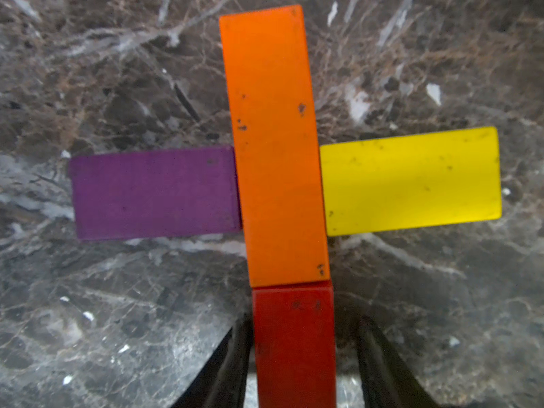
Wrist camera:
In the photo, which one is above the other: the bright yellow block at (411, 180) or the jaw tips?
The bright yellow block at (411, 180).
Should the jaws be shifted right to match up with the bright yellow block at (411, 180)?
Yes.
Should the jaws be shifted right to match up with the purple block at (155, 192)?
No.
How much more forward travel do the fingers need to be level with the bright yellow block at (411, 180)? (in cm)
1.0
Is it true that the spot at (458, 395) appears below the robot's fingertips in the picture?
Yes.
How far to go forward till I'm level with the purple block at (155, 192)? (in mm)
10
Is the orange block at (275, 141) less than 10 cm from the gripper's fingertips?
Yes.
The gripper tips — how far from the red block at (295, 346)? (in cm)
1.4
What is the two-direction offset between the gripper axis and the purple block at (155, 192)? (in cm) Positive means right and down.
-5.0, -5.3
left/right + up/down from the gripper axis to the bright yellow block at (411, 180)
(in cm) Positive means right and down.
3.8, -5.8
